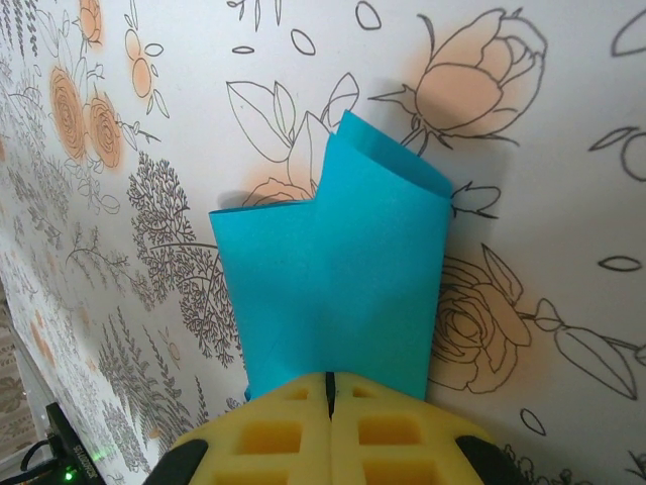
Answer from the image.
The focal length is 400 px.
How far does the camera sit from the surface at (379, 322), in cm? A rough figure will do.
~8 centimeters.
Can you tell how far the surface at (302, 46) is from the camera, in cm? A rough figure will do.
~8 centimeters.
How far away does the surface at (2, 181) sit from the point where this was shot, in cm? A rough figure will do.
~32 centimeters.
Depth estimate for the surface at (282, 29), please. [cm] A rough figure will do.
~8 centimeters.
